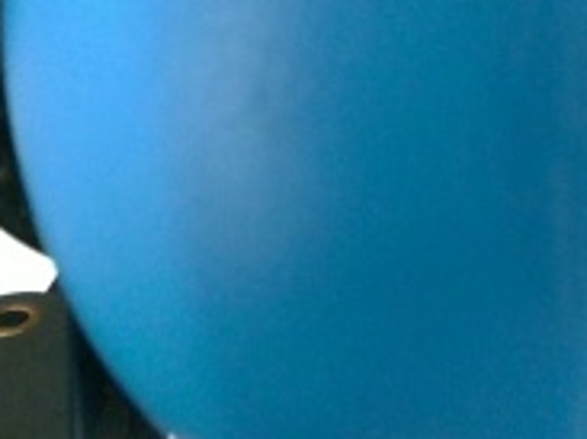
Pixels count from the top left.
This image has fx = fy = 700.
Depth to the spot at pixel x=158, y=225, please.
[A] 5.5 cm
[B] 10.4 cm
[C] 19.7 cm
[A] 5.5 cm

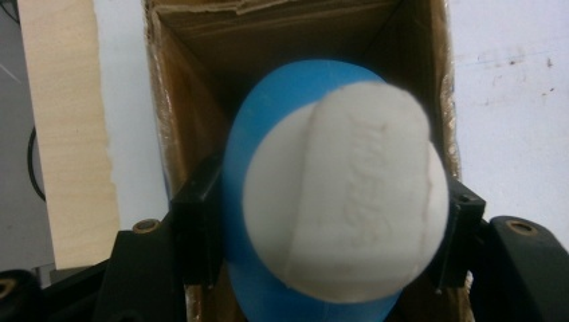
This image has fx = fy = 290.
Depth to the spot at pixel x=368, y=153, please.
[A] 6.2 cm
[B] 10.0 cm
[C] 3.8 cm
[A] 6.2 cm

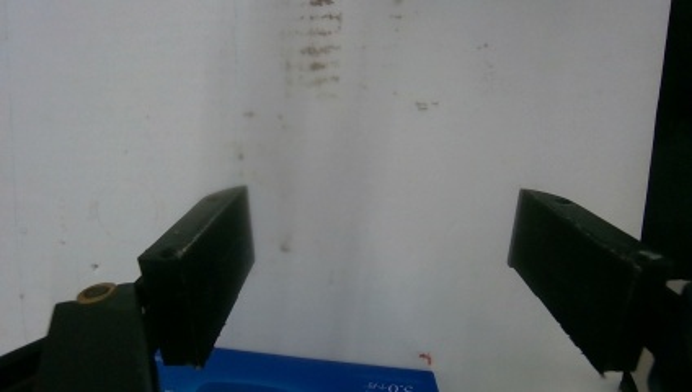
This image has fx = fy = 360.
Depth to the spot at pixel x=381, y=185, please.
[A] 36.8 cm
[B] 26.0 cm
[B] 26.0 cm

